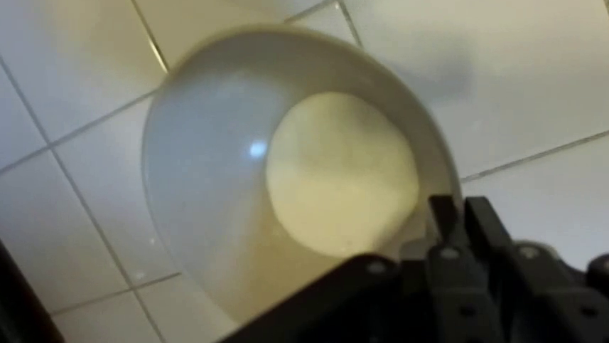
Which is closer to the camera if you compare the bowl at x=300, y=166 and pixel x=101, y=114? Answer: That would be the bowl at x=300, y=166.
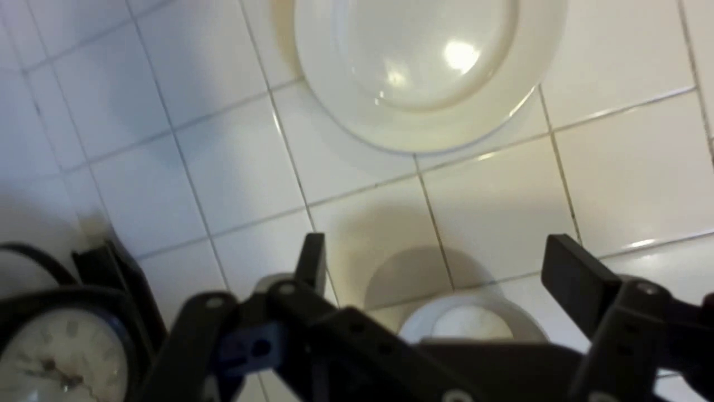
Which is closer to the camera if you compare pixel x=143, y=237 and pixel x=302, y=76? Answer: That would be pixel x=302, y=76.
